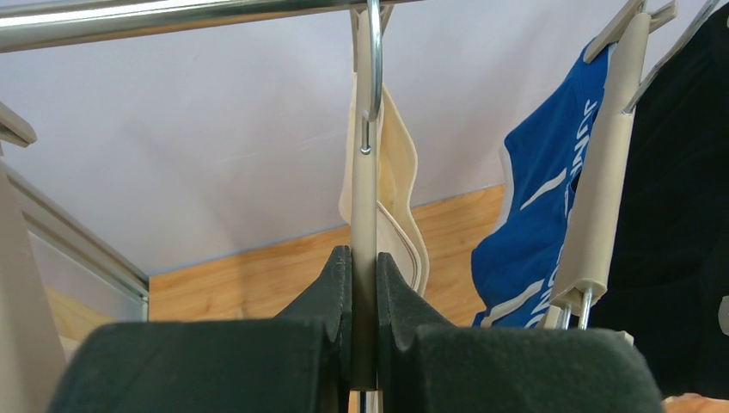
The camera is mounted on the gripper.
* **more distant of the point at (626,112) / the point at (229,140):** the point at (229,140)
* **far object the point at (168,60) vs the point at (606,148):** the point at (168,60)
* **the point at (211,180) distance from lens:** 512 millimeters
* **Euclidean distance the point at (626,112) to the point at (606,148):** 23 millimeters
